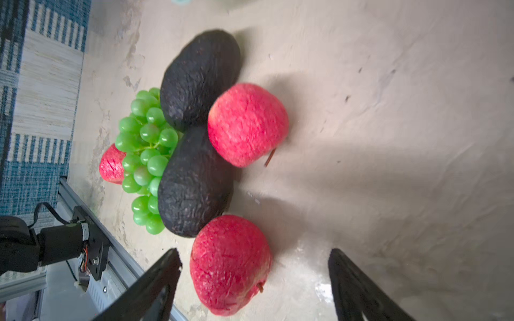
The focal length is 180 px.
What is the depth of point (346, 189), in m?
0.12
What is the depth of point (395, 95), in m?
0.11
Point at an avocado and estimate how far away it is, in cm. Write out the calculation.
Position in the image: (202, 72)
Endpoints: (168, 122), (229, 34)
Apparent span = sqrt((229 - 168)**2 + (122 - 34)**2) = 107 px
Real span ~ 8.9 cm
Distance from the camera = focal length * real span / apparent span = 180 * 8.9 / 107 = 15.0 cm
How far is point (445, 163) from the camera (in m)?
0.09
